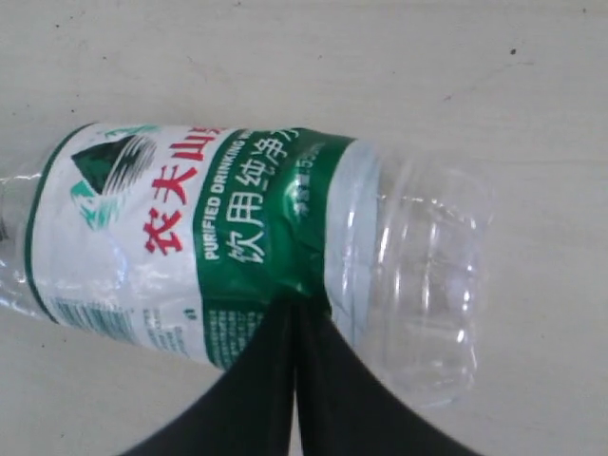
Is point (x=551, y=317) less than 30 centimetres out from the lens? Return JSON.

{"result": true}

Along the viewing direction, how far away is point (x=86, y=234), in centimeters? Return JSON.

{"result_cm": 12.5}

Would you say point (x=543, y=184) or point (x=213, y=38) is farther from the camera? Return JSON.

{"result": "point (x=213, y=38)"}

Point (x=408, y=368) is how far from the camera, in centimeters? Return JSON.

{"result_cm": 14.0}

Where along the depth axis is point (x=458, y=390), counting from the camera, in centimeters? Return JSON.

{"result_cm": 13.7}

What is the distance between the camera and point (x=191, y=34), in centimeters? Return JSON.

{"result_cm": 17.5}

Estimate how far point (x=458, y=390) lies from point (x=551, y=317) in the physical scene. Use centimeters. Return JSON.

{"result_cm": 3.3}

